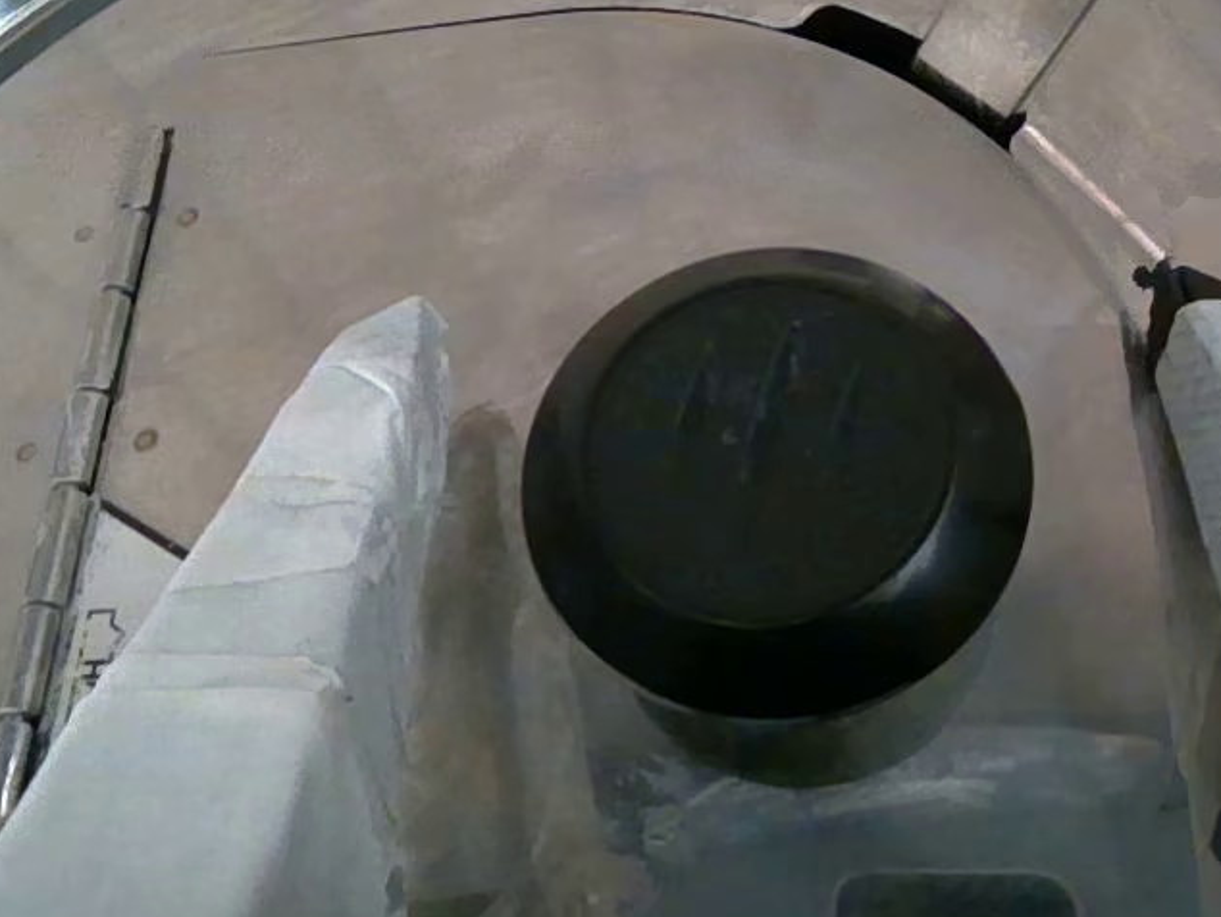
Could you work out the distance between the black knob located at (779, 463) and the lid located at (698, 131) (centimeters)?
6.5 cm

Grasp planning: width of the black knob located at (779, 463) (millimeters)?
43 mm

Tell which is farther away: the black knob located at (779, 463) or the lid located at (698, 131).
the lid

